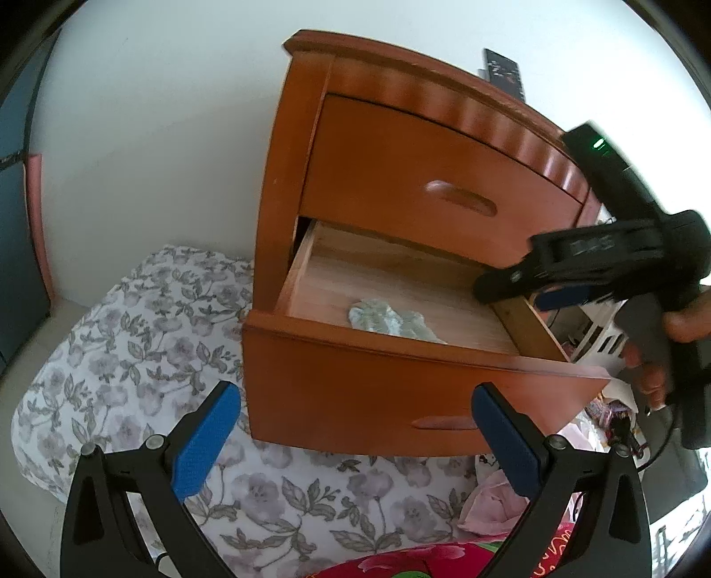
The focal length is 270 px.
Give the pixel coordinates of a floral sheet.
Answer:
(111, 356)

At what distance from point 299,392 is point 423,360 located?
87 millimetres

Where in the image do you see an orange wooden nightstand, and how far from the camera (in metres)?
(284, 178), 0.272 metres

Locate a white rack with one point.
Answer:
[600, 343]

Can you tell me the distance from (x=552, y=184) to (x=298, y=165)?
325 mm

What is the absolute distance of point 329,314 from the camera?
1.086 ft

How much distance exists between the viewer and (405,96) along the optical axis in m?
0.221

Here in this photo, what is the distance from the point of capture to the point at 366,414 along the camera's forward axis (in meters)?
0.197

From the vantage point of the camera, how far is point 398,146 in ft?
0.843

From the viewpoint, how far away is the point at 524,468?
6.2cm

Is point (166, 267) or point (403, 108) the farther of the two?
point (166, 267)

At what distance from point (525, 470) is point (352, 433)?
0.173m

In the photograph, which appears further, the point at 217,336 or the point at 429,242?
the point at 217,336

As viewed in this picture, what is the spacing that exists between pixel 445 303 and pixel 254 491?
40.0 cm

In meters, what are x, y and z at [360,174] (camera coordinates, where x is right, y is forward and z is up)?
(0.006, 0.276, 0.145)

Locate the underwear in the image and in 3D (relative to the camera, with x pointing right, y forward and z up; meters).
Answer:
(391, 320), at (0.043, 0.321, -0.018)

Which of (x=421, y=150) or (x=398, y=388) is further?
(x=421, y=150)

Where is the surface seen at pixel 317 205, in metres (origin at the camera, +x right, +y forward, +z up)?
(-0.044, 0.297, 0.115)

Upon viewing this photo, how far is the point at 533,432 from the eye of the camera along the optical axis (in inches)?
2.72

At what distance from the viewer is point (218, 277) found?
60.9 cm

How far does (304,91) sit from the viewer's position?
0.216 m
